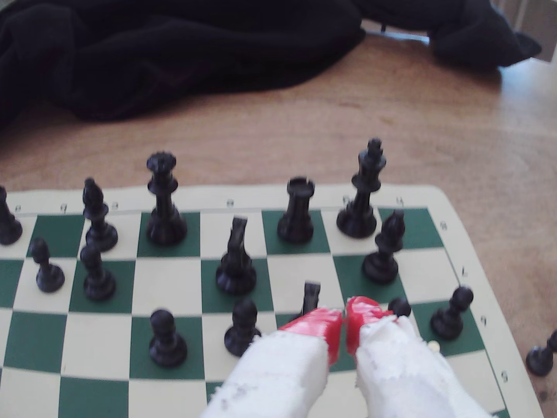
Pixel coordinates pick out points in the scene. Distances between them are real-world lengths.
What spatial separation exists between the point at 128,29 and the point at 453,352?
332mm

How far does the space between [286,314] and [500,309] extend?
0.128m

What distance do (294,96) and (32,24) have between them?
0.235m

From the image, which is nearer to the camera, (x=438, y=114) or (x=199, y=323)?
(x=199, y=323)

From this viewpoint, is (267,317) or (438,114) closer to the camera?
(267,317)

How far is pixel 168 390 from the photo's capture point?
7.83 inches

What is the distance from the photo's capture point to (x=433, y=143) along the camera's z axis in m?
0.371

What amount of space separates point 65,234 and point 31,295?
0.049 meters

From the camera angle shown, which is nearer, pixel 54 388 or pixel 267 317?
pixel 54 388

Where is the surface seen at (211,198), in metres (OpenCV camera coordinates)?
(-0.042, -0.006, 0.297)

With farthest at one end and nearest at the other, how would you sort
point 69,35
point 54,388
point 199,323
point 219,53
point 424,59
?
1. point 424,59
2. point 219,53
3. point 69,35
4. point 199,323
5. point 54,388

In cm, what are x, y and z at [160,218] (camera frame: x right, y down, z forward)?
(-6.6, 0.5, 25.9)

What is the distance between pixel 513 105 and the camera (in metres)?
0.454

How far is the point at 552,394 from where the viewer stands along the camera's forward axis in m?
0.207

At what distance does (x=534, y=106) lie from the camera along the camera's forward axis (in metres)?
0.465

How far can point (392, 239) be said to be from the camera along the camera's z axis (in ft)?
0.796

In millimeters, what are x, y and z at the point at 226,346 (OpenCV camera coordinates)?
(-25, 65, 218)

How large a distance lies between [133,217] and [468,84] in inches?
15.04

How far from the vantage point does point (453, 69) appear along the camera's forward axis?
1.642 ft

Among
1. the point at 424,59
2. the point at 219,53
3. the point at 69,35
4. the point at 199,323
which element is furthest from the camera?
the point at 424,59

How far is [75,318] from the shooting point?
220mm

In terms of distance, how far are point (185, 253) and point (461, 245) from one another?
170mm

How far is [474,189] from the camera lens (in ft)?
1.092
